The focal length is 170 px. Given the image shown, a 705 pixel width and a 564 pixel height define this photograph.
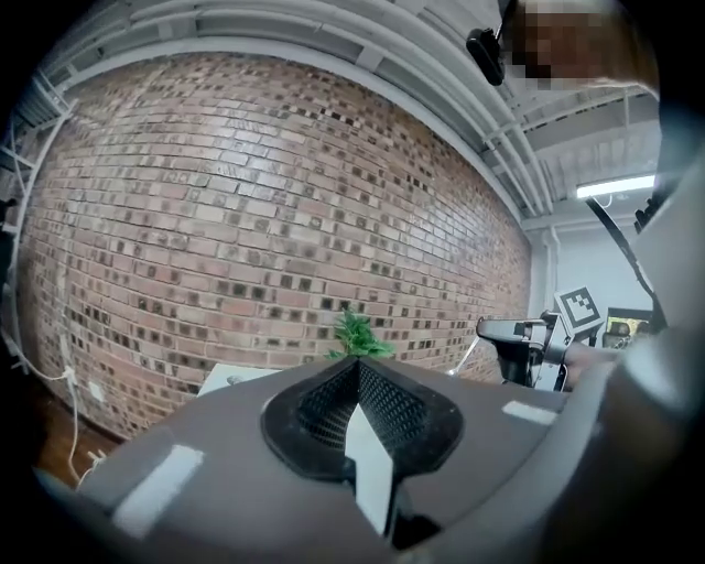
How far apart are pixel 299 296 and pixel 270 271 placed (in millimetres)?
139

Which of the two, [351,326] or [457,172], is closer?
[351,326]

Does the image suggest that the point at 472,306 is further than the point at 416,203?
Yes

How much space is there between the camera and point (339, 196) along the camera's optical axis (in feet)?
2.152

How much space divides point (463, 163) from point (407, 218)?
3.131 feet

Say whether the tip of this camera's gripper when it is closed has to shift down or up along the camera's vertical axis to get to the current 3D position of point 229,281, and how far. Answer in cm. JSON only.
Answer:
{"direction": "up", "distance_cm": 4.2}

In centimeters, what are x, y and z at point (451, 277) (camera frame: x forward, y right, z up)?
(96.7, 61.2, 0.6)

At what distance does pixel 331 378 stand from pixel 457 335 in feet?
4.112

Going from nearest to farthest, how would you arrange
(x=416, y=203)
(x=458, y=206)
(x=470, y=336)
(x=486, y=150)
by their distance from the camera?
(x=416, y=203) < (x=458, y=206) < (x=470, y=336) < (x=486, y=150)

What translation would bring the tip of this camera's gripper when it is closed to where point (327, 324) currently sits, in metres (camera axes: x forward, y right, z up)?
(0.538, -0.115, -0.133)

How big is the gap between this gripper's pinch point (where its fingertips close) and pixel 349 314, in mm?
507

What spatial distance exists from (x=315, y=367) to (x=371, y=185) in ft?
2.631

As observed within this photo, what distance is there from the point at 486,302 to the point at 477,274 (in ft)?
1.013

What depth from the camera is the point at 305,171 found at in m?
0.593

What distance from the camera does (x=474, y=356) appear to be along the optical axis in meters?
1.156

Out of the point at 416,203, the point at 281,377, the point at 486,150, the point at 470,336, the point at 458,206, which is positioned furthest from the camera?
the point at 486,150

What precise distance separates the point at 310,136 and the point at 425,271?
2.883ft

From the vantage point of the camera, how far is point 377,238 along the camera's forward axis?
2.407ft

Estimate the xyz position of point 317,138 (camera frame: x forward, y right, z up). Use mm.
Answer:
(605, -164, 627)

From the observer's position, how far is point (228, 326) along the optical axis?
1.617ft

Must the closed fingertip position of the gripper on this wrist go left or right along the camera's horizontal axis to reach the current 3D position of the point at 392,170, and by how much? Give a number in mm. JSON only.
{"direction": "right", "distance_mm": 192}

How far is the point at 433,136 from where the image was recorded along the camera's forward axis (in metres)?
0.931

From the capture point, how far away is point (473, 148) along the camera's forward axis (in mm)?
1191

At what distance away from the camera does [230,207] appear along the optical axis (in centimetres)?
48.6

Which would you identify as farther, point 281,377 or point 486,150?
point 486,150

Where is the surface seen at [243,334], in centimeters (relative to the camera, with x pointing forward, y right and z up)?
(51.6, -39.6, -20.2)

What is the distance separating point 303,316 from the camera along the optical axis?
60.7 centimetres
